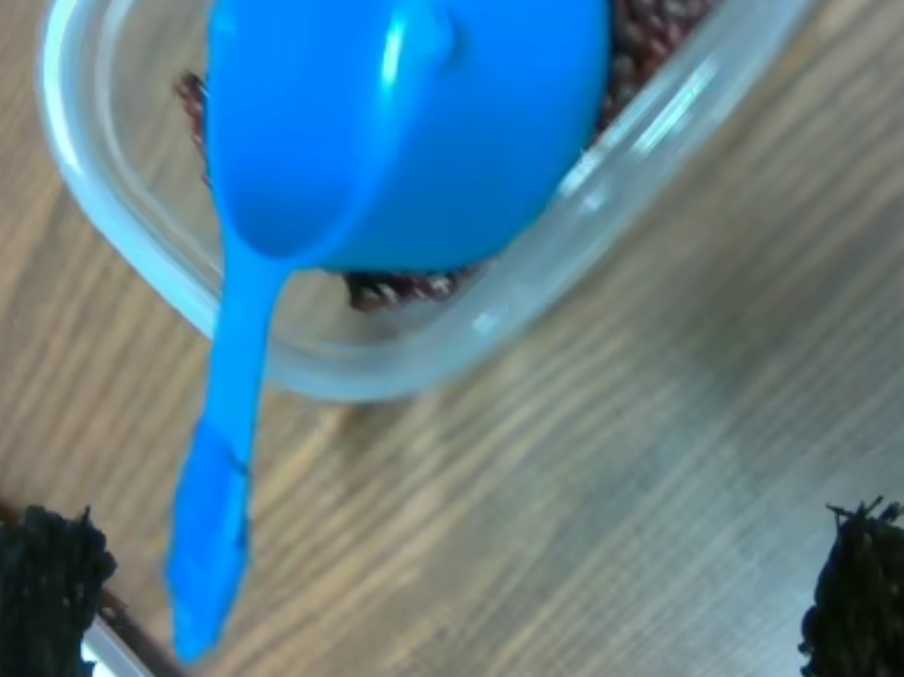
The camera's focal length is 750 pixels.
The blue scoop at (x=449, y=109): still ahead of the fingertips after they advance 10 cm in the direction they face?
Nope
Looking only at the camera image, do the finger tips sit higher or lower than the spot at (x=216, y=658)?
Higher
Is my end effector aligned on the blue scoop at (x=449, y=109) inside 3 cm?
Nope
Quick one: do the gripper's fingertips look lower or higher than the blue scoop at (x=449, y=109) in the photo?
Lower
